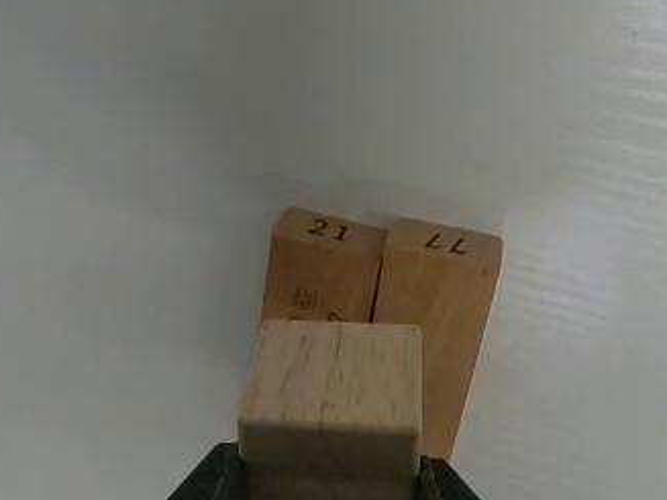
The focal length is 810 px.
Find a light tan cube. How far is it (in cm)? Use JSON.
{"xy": [329, 403], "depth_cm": 13.1}
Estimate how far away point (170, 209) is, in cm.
19.0
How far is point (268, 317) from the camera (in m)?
0.185
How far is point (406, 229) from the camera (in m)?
0.174
